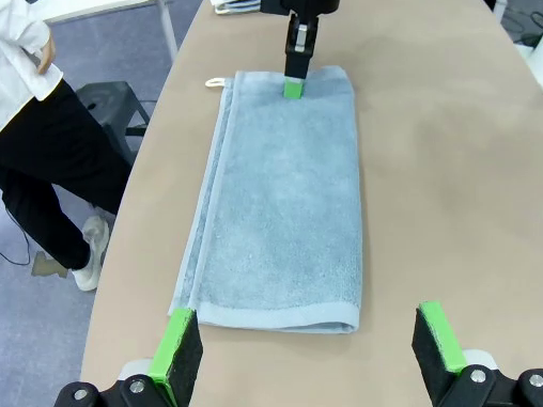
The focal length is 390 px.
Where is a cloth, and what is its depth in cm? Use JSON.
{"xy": [273, 260], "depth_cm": 37.2}
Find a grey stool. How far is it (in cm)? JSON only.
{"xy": [111, 103], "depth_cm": 121.5}
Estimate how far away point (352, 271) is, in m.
0.36
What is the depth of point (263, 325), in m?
0.33
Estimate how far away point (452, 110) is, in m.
0.50
